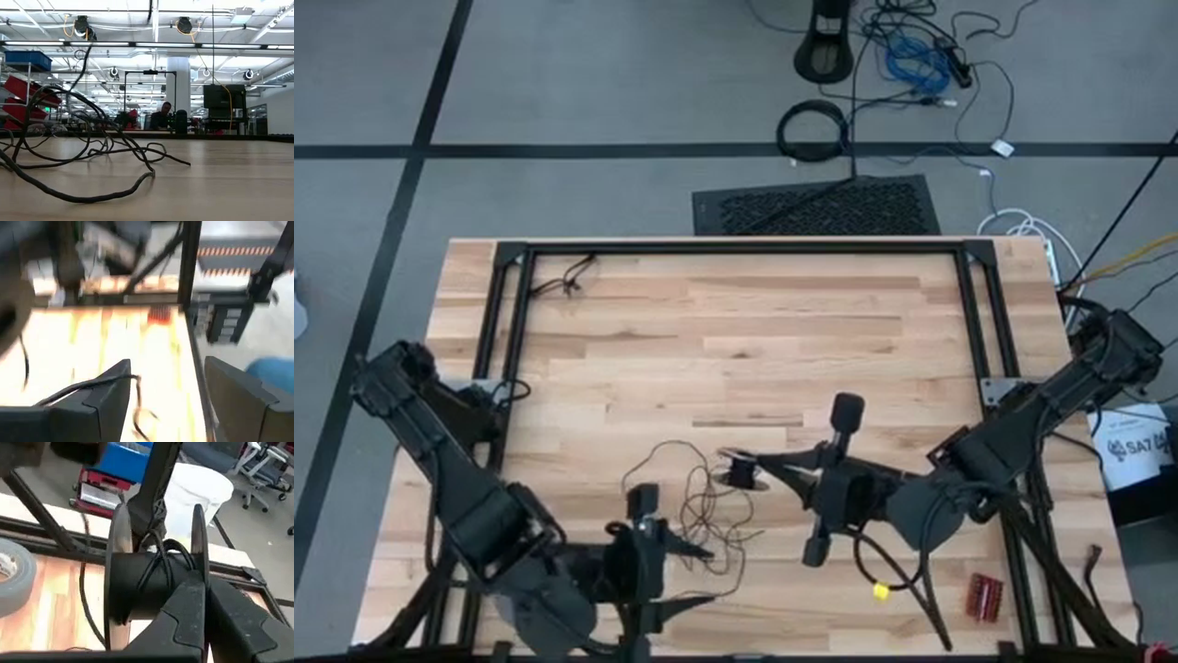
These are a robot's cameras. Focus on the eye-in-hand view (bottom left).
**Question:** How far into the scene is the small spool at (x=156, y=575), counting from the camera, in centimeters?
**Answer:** Somewhere near 12.2 centimeters.

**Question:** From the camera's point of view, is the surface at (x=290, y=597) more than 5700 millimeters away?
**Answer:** no

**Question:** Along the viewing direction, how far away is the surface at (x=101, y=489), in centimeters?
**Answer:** The surface at (x=101, y=489) sits about 225.4 centimeters away.

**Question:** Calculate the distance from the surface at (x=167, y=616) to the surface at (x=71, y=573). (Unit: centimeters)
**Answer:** Estimated: 56.3 centimeters.

